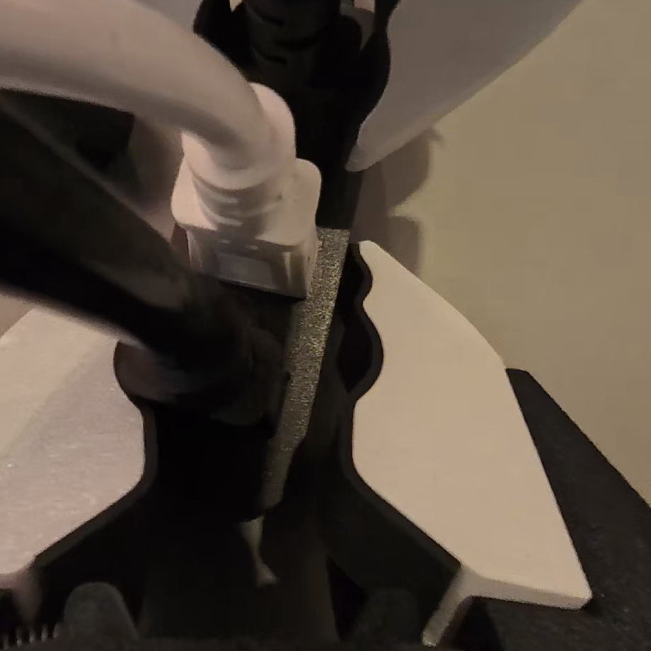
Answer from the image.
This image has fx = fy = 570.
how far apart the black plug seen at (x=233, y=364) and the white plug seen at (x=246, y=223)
20 millimetres
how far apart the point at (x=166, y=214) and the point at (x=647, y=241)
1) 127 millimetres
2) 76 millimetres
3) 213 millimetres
1
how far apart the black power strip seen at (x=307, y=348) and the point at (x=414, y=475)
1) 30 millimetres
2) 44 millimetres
2
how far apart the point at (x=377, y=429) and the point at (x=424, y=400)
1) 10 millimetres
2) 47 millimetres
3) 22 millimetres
1
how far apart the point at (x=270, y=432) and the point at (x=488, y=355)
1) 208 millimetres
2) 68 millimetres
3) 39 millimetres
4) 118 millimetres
3
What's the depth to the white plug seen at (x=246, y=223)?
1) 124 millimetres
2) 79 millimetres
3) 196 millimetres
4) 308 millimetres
2
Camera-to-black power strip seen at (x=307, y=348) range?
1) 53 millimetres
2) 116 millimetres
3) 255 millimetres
2
